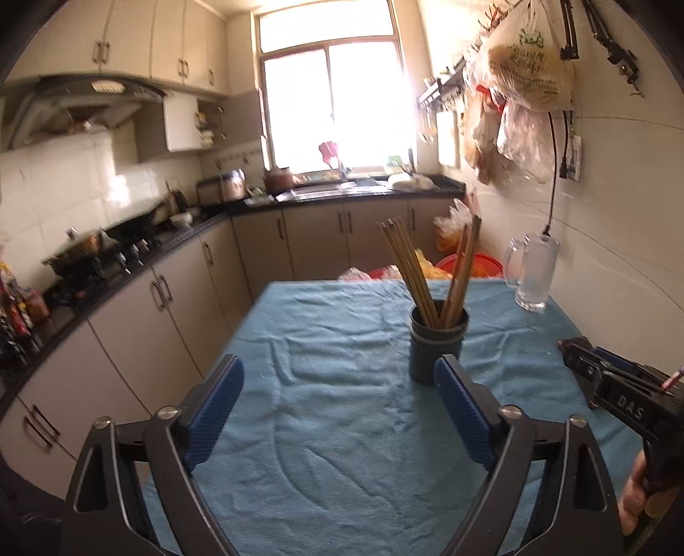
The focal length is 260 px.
Q: If I'm looking through this camera, how far away is the spot at (x=267, y=109), in feet? Answer in JSON.
A: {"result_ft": 5.7}
Q: In terms of distance from the camera, does the spot at (x=412, y=137) exceed the spot at (x=142, y=129)? Answer in JSON.
A: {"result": true}
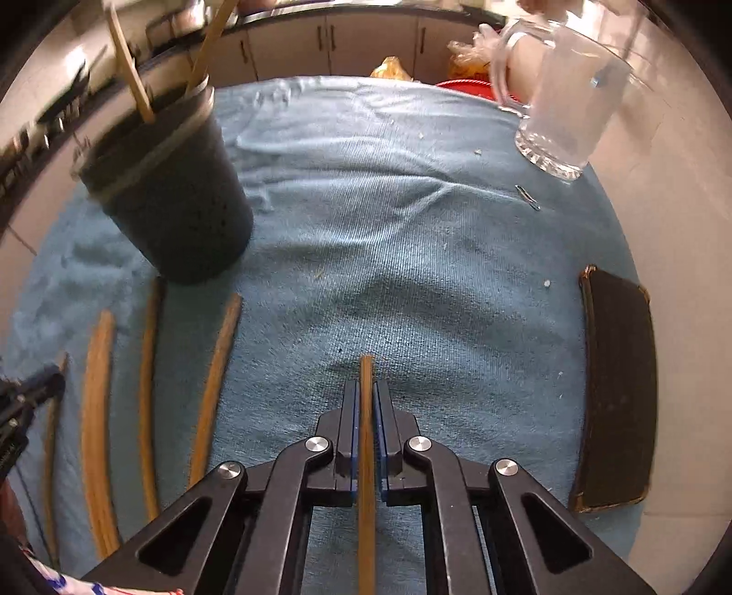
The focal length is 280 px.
Q: If I'm looking through this camera, how far away is the spot at (x=392, y=397), in feet? Answer in JSON.
A: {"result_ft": 0.4}
Q: In terms of distance from the camera, does the spot at (x=277, y=169) exceed the spot at (x=342, y=345)? Answer in JSON.
A: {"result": true}
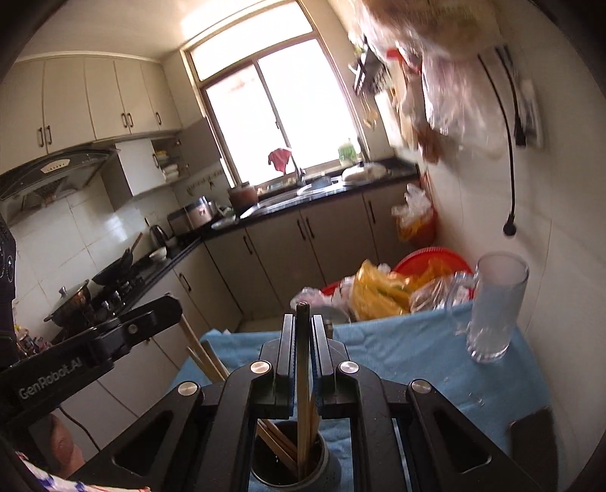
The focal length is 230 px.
Q: If I'm looking through this camera, how far away is the spot at (x=286, y=105), in feet? Answer in JSON.
A: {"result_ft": 5.1}
Q: In terms of distance from the camera, does the spot at (x=150, y=168) exceed the spot at (x=321, y=333)? Answer in JSON.
A: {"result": true}
